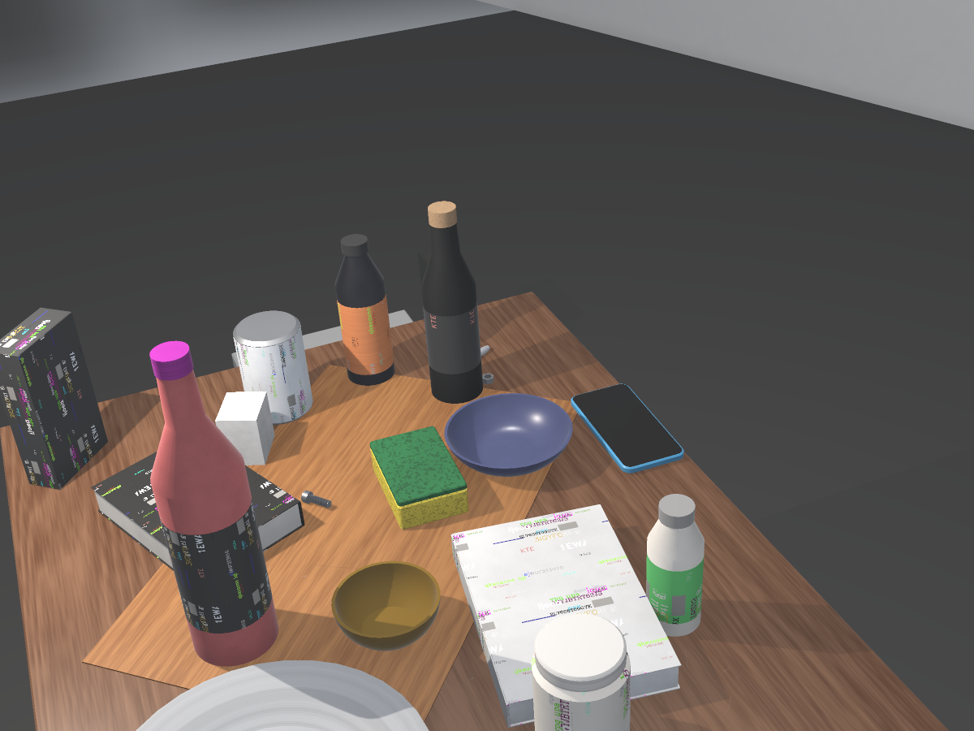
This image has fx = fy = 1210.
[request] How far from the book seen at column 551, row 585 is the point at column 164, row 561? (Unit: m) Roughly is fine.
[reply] 0.4 m
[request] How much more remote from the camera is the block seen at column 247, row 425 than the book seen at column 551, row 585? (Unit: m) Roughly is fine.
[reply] Depth difference is 0.2 m.
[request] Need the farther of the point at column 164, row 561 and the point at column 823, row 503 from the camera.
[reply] The point at column 823, row 503 is the more distant one.
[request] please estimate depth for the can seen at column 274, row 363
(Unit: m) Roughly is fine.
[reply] Around 1.3 m.
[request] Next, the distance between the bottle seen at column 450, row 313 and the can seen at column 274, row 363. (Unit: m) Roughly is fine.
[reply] The distance is about 0.2 m.
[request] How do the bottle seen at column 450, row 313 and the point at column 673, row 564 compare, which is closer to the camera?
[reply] The point at column 673, row 564 sits closer.
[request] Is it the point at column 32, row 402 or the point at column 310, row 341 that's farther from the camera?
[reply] Looks like the point at column 310, row 341.
